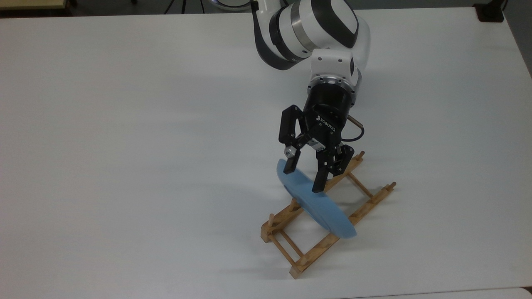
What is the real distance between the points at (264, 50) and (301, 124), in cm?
18.5
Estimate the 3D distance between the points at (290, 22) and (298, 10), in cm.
2.3
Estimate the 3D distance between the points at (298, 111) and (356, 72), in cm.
13.1
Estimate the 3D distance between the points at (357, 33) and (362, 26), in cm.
3.4
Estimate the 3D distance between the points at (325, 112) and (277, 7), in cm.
25.2
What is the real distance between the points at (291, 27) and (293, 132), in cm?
20.0
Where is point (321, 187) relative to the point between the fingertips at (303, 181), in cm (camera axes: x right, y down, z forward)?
2.7, 1.0, 0.1
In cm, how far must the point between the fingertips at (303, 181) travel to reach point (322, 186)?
3.1
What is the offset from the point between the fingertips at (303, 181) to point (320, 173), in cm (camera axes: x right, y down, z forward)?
2.9, -1.0, 2.4
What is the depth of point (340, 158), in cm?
60.6
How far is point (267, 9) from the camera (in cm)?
69.6
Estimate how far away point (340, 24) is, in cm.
61.6
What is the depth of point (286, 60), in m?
0.695
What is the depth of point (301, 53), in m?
0.668
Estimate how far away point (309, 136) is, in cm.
57.0
